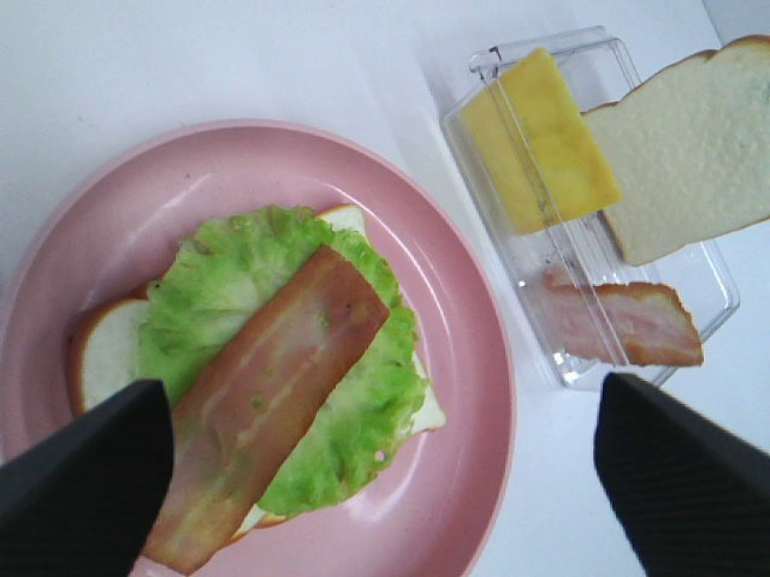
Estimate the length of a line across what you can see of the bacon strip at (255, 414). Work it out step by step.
True span ≈ 4.4 cm
Edge pixels: (200, 376), (297, 443)
Span in the image = √((297 - 200)² + (443 - 376)²) = 118 px
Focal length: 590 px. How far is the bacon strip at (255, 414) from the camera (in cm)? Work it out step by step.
Distance = focal length · true span / span in the image = 590 · 4.4 / 118 = 22.0 cm
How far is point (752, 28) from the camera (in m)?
0.574
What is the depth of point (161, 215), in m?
0.231
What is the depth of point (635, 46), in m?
0.489
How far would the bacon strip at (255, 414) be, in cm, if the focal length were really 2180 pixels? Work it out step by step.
Distance = focal length · true span / span in the image = 2180 · 4.4 / 118 = 81.3 cm
